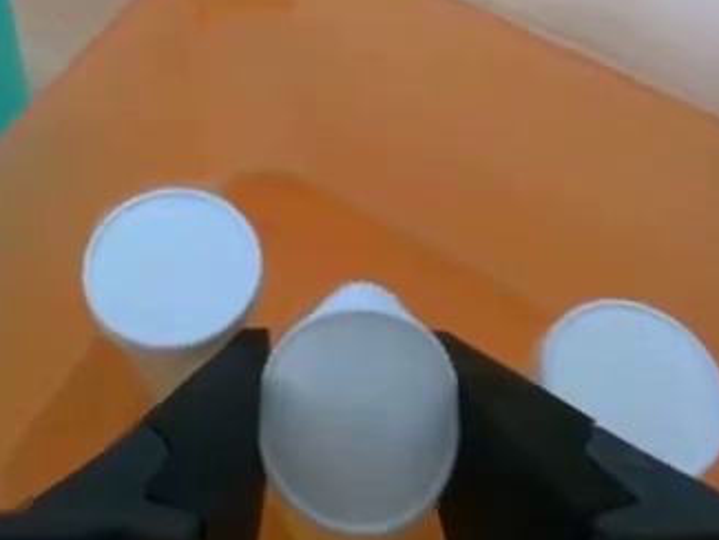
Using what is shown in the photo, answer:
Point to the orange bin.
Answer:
(503, 125)

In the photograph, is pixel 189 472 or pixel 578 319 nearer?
pixel 189 472

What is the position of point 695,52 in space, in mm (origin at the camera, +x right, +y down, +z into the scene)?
(97, -64, 217)

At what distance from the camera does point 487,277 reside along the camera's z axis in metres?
0.175

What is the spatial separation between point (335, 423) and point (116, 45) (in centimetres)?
8.1

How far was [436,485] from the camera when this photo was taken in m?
0.085

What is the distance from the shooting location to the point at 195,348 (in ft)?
0.326

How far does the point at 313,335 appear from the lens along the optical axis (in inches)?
3.44

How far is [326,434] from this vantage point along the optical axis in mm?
85

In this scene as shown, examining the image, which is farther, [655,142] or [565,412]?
[655,142]

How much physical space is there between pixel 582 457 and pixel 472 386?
18 mm

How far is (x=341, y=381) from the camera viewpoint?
0.282ft

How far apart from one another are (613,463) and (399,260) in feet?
0.363

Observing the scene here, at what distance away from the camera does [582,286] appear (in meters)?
0.171

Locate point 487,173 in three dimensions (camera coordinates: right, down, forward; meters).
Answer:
(0.028, -0.022, 0.164)

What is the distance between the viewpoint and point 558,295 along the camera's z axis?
0.568ft
